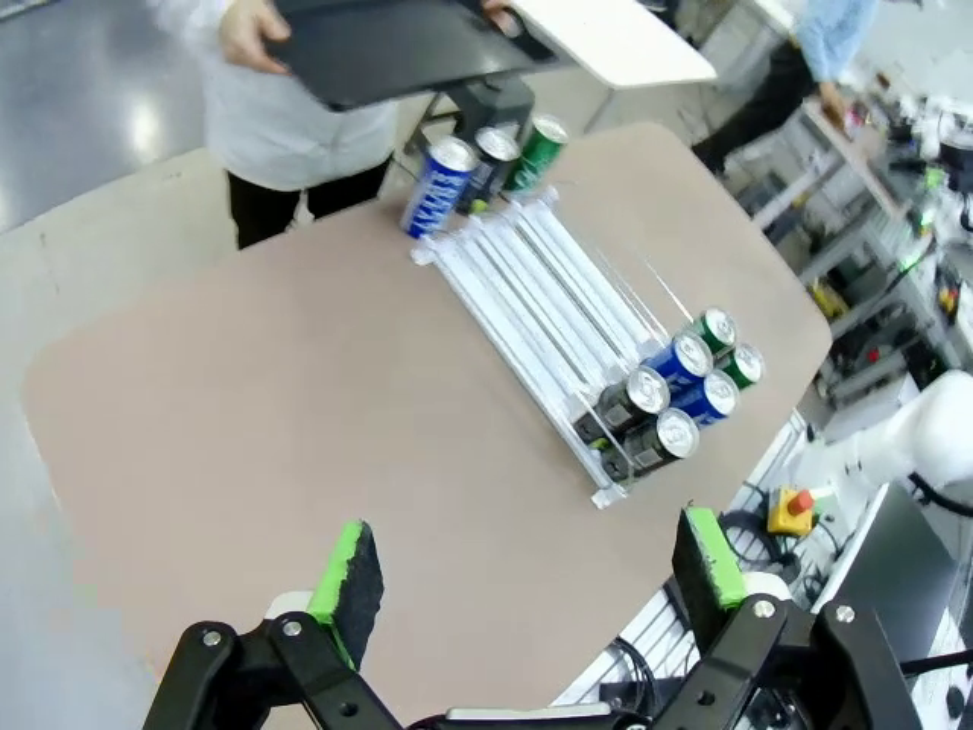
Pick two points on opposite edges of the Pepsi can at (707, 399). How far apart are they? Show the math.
Actual size: about 4.6 cm
Opposite edges: (697, 383), (720, 419)
Apparent size = sqrt((720 - 697)^2 + (419 - 383)^2) = 43 px
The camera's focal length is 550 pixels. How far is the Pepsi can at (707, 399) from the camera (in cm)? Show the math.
Depth = focal length * actual size / apparent size = 550 * 4.6 / 43 = 58.8 cm
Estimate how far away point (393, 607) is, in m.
0.49
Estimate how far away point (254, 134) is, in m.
0.66
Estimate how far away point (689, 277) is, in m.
0.84
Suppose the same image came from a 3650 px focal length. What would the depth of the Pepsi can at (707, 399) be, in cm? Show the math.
Depth = focal length * actual size / apparent size = 3650 * 4.6 / 43 = 390.5 cm
